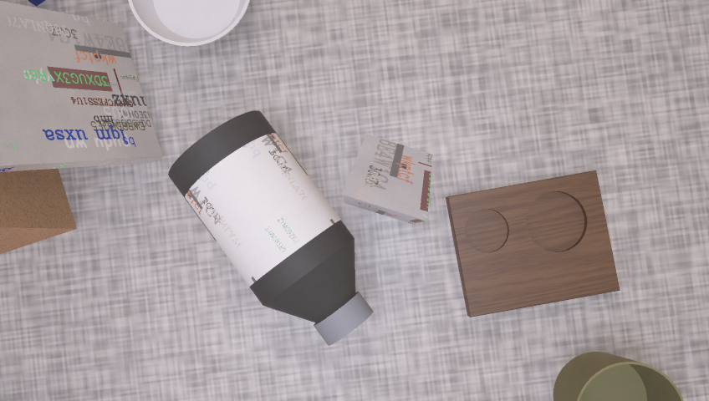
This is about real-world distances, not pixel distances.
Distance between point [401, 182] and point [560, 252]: 10.8cm
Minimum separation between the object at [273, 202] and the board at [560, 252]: 5.7cm
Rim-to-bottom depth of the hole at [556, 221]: 0.4cm
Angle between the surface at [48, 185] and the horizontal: 90°
